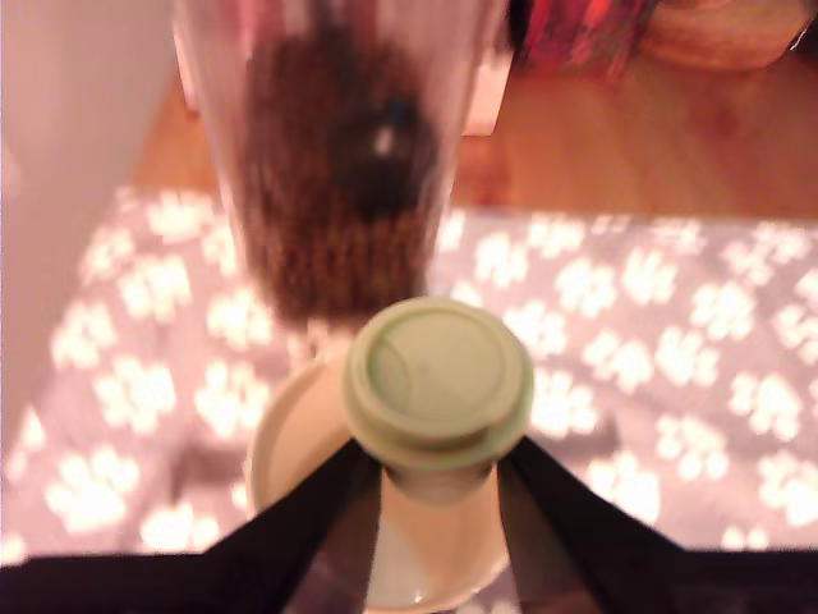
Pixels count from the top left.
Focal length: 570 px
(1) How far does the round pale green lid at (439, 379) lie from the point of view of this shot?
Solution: 0.100 m
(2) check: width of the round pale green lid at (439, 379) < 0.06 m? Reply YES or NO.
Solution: YES
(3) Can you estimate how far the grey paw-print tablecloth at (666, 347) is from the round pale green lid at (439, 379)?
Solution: 0.233 m
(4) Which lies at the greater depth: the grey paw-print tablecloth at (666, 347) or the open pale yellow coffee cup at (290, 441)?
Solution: the grey paw-print tablecloth
